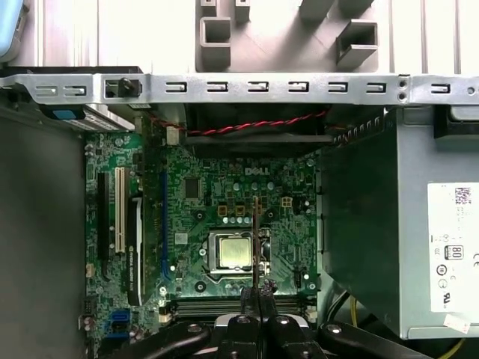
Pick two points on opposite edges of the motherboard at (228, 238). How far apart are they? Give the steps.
Real size ≈ 24.4 cm
Edge pixels: (86, 240), (317, 237)
Size in the image = sqrt((317 - 86)^2 + (240 - 237)^2) = 231 px
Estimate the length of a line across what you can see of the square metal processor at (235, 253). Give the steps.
Real size ≈ 3.1 cm
Edge pixels: (235, 237), (235, 267)
Size in the image = 267 - 237 = 30 px
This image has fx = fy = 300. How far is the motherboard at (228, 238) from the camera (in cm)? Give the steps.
Distance from the camera = focal length * real size / size in the image = 300 * 24.4 / 231 = 31.7 cm
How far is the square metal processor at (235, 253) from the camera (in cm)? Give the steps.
Distance from the camera = focal length * real size / size in the image = 300 * 3.1 / 30 = 31.0 cm
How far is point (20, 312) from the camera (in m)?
0.21
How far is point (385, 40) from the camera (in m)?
0.34
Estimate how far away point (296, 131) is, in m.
0.17
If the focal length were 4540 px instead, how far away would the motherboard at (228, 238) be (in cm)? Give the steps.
Distance from the camera = focal length * real size / size in the image = 4540 * 24.4 / 231 = 479.5 cm
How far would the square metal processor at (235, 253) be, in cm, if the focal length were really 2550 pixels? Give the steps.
Distance from the camera = focal length * real size / size in the image = 2550 * 3.1 / 30 = 263.5 cm
